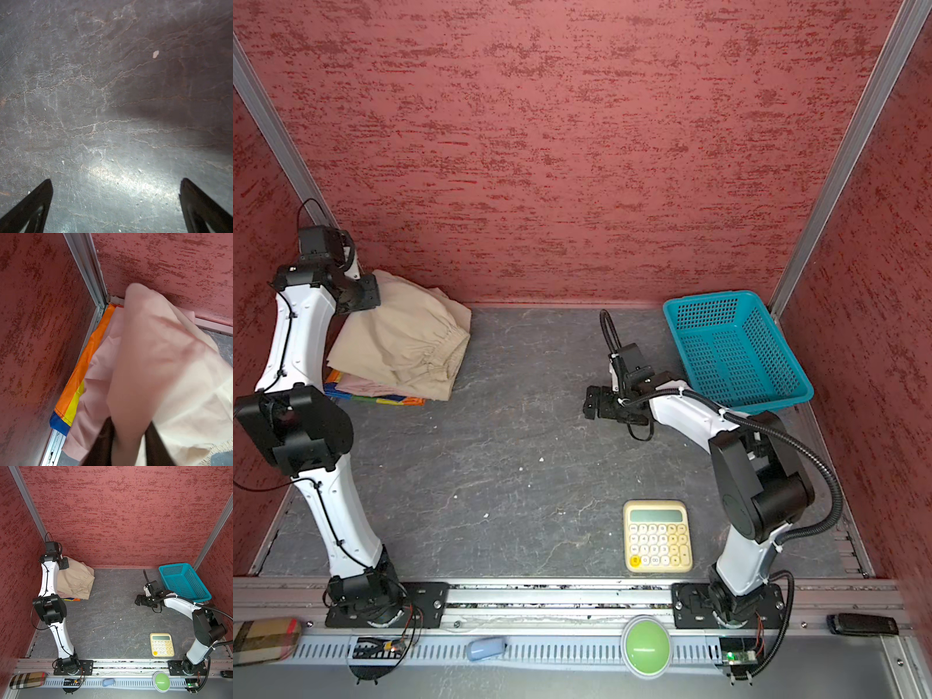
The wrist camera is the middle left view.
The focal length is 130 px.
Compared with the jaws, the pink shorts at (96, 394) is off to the left.
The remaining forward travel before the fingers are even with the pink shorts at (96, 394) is 11.7 cm.
